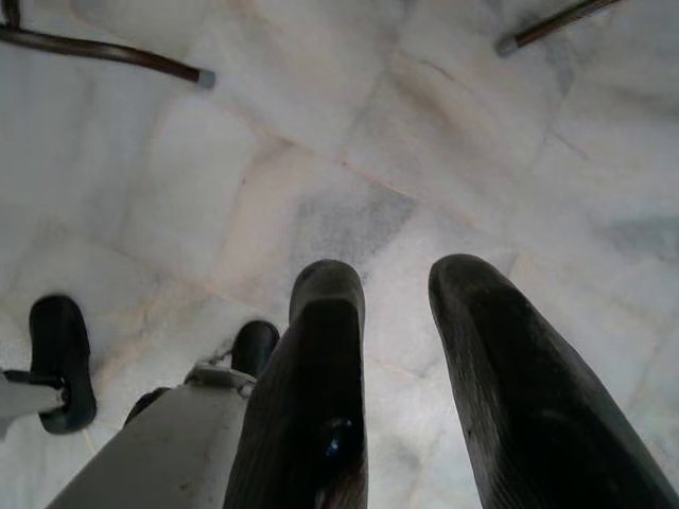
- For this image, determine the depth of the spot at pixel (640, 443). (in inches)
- 2.4 in.
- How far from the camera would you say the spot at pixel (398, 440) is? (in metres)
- 0.658 m.
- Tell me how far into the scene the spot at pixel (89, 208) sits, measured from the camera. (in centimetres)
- 62.6 cm.
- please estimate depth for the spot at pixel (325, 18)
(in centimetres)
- 64.3 cm.
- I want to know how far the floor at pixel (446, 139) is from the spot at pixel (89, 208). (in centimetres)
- 54.7 cm.
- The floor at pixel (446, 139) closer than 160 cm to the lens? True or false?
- True.
